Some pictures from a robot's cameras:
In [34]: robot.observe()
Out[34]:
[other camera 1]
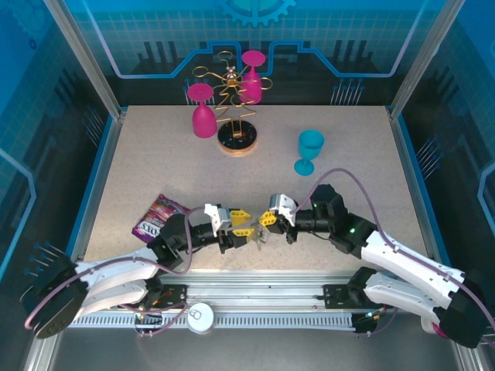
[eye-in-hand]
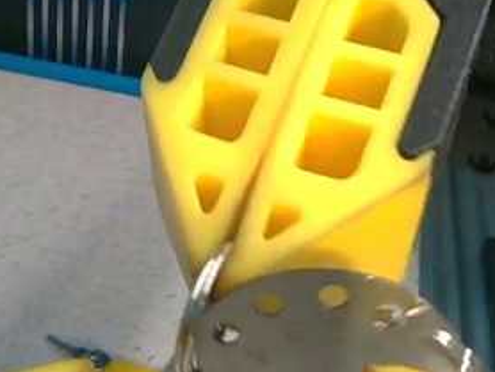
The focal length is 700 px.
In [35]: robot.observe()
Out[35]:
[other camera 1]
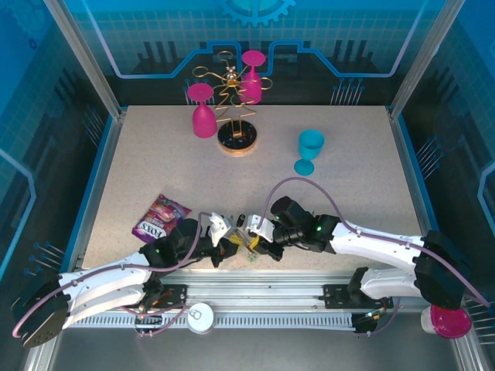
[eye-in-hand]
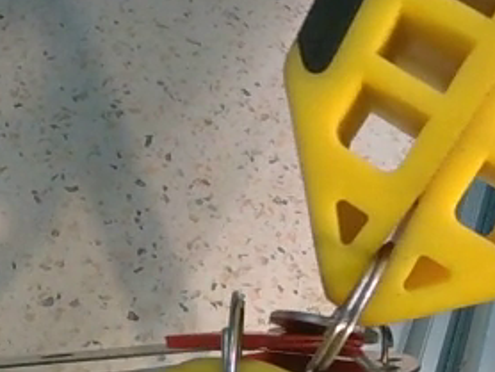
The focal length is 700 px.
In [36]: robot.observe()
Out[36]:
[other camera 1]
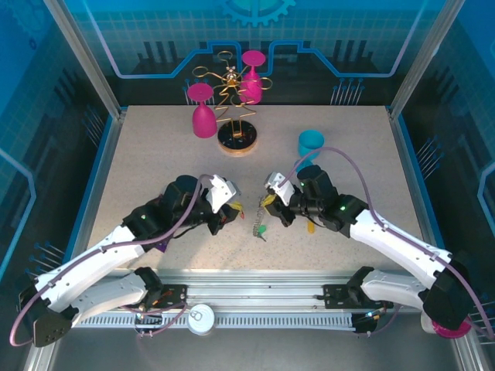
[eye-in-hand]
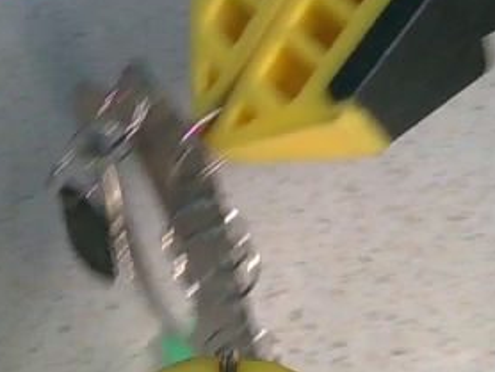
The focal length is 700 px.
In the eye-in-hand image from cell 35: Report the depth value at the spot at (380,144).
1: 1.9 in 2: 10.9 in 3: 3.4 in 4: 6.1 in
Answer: 2
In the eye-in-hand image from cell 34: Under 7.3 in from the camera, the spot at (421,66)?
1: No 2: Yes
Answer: 2
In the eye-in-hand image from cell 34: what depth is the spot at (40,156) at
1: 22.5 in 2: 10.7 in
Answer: 1
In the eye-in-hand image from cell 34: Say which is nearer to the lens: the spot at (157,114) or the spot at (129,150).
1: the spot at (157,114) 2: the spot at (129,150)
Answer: 1
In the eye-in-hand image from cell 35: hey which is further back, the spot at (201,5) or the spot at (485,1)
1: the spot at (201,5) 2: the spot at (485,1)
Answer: 1
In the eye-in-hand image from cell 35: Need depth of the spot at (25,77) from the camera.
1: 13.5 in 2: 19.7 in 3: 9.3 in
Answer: 3
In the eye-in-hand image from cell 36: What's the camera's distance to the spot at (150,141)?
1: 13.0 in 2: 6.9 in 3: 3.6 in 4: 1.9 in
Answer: 2
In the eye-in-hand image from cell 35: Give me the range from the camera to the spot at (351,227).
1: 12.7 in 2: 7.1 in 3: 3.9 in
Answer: 3
